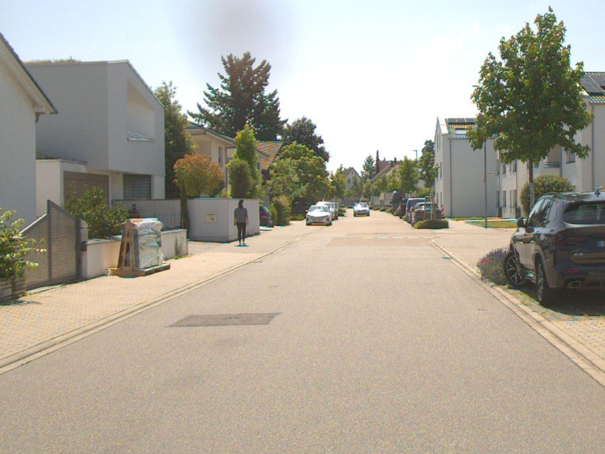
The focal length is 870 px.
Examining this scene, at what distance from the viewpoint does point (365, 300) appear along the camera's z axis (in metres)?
14.4

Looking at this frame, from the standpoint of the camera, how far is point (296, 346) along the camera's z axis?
980 centimetres

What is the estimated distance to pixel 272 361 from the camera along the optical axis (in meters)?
8.83

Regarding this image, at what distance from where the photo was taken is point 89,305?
47.9 ft

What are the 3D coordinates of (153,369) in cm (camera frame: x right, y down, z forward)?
(-144, 132, 871)

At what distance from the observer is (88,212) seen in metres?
20.4

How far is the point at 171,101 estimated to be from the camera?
46.1 meters

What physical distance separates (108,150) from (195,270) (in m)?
13.3

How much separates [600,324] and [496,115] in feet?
26.1

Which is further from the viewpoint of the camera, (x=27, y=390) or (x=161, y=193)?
(x=161, y=193)

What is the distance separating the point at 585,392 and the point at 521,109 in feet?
37.1

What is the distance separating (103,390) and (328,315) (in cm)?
497

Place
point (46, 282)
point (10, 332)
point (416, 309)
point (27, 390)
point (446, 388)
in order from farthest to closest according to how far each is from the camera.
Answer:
point (46, 282), point (416, 309), point (10, 332), point (27, 390), point (446, 388)

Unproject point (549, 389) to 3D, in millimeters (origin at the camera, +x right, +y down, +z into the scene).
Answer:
(2104, 1321, 7284)

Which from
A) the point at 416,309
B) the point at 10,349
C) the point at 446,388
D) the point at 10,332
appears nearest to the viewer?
the point at 446,388

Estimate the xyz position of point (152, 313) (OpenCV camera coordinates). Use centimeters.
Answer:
(-228, 127, 1374)

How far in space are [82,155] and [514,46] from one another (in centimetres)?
2114

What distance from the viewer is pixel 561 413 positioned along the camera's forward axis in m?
6.44

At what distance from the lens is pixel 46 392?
7.86 metres

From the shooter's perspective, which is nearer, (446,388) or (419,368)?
(446,388)

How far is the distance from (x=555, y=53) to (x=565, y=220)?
5.66 meters

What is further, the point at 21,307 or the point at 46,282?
the point at 46,282

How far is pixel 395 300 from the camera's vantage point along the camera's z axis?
47.3 feet
